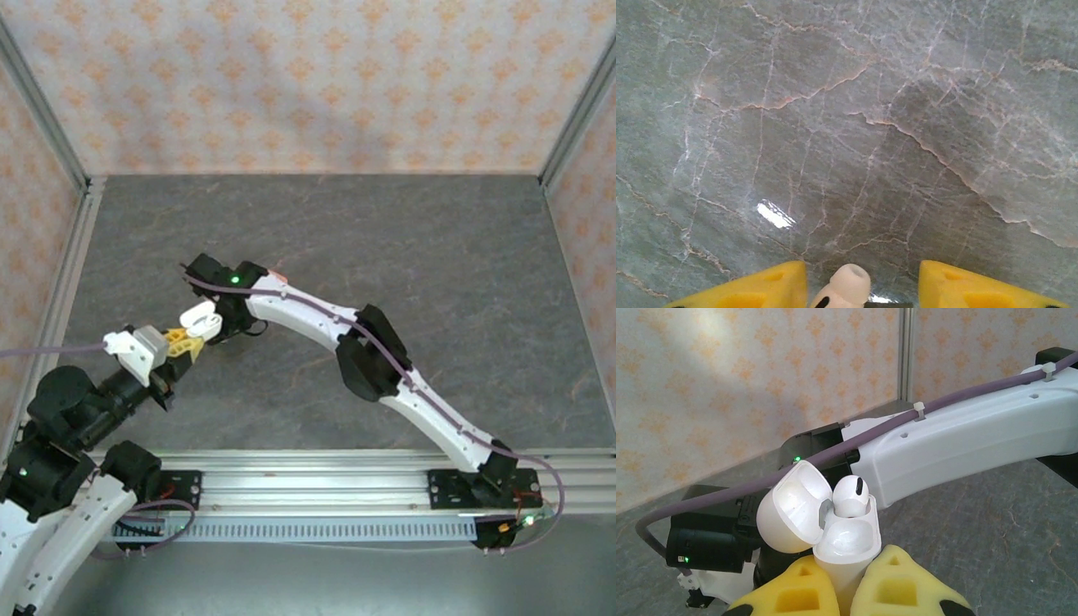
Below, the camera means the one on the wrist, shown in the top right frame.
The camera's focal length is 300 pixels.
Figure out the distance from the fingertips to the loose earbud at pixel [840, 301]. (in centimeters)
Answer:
about 1.1cm
